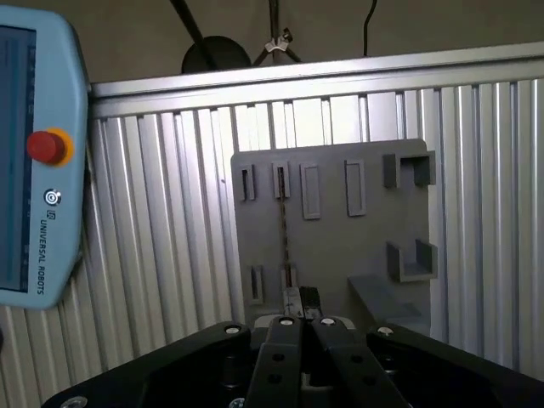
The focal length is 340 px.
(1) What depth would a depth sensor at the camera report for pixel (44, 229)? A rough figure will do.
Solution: 333 mm
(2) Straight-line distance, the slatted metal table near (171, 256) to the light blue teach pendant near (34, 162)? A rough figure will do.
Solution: 162 mm
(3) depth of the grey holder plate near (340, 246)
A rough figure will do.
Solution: 363 mm
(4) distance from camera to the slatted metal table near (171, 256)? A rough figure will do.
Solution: 373 mm
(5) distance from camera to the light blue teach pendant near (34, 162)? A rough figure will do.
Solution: 324 mm
